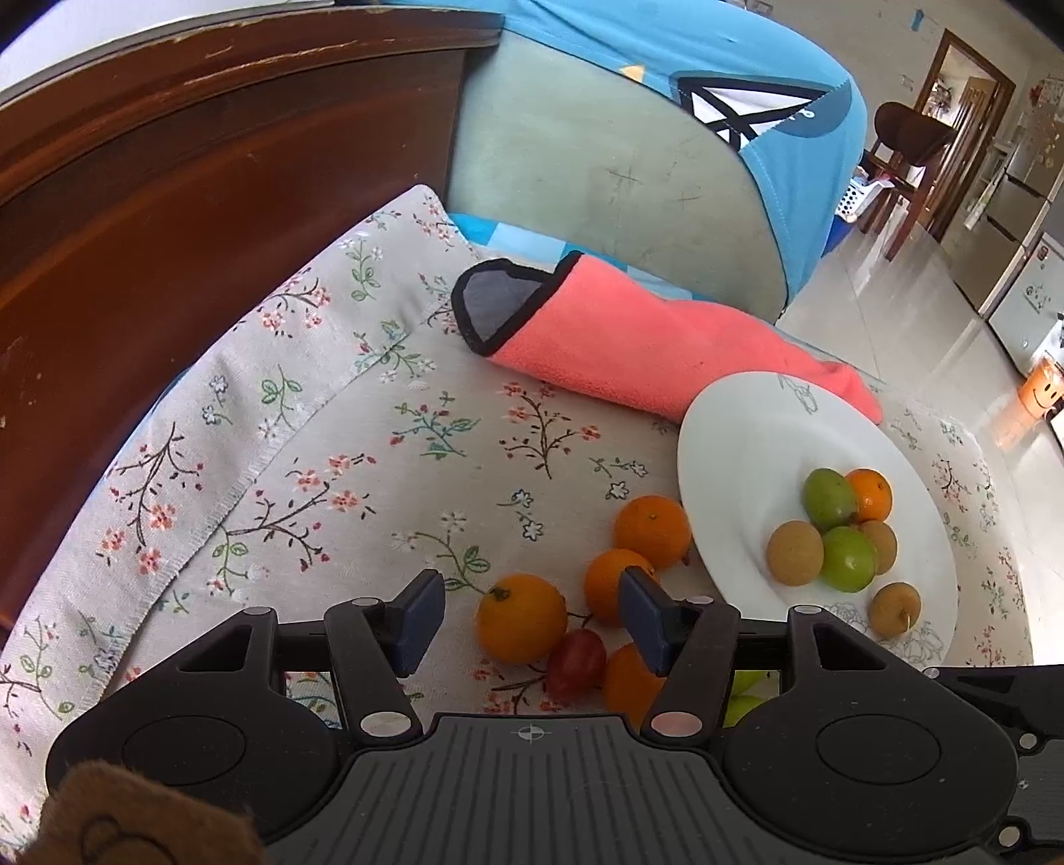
Let's figure out how wide the orange at <523, 620> is. (Unit: cm) Tell me briefly. Looks like 3.1 cm.
How distant is the orange at <523, 620> from the blue garment at <703, 52>? (Unit: cm) Tell me briefly. ~37.5 cm
What's the camera depth reading for the pink towel? (Unit: cm) Tell me briefly. Approximately 25.2 cm.
